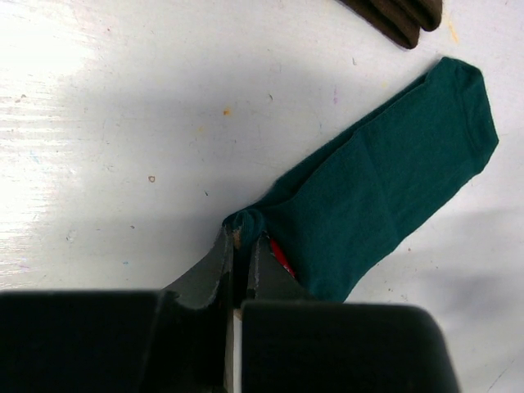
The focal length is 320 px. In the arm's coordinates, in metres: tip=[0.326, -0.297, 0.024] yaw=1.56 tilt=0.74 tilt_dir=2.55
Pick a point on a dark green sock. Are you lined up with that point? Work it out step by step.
Dark green sock: at (341, 210)
Spot straight below the gripper: (238, 227)
Offset right in the image ≈ 0.057 m
Offset up in the image ≈ 0.004 m
Image right, in the arm's axes = (cos(yaw), sin(yaw)) = (cos(1.56), sin(1.56)) = (0.011, 1.000)
Image up, in the arm's axes = (-sin(yaw), cos(yaw)) = (-1.000, 0.011)
Move = offset right * image right + offset up * image up = 0.057 * (0.011, 1.000) + 0.004 * (-1.000, 0.011) = (-0.003, 0.057) m
Goal = tip + move = (0.326, -0.297) + (-0.003, 0.057) = (0.323, -0.240) m
Distance to move = sqrt((-0.003)^2 + 0.057^2) = 0.057 m
Lined up (within 0.02 m)? 0.057 >= 0.02, so no
